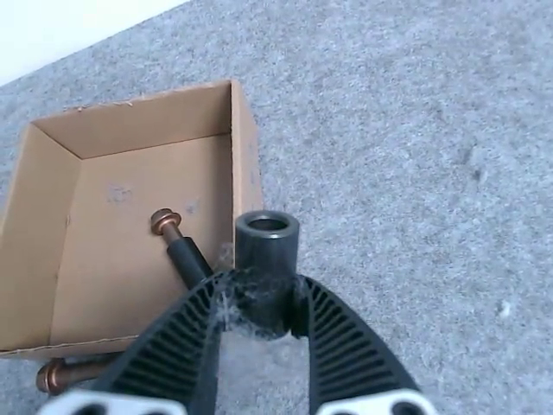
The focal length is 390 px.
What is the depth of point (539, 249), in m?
0.221
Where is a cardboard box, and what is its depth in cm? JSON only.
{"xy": [87, 276], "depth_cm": 26.6}
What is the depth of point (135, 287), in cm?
25.6
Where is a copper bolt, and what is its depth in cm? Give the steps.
Pixel: (166, 220)
Opposite edges: (165, 208), (167, 244)
Size in pixels = √((167 − 165)² + (244 − 208)²) = 36 px
Physical size ≈ 2.3 cm
Distance from the camera = focal length × physical size ÷ size in pixels = 390 × 2.3 ÷ 36 = 24.9 cm
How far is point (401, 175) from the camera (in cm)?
25.7
